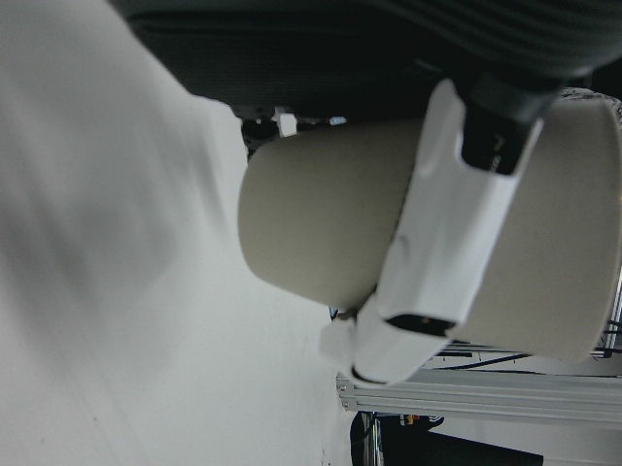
farther target (the spot at pixel (477,321), the spot at pixel (346,27)): The spot at pixel (477,321).
the spot at pixel (264,310) / the spot at pixel (574,326) distance: 12.4 in.
camera depth of the spot at pixel (574,326): 3.5 in.
range to the spot at pixel (186,211): 10.5 in.
real distance the spot at pixel (346,27) to the spot at pixel (477,321): 2.6 in.
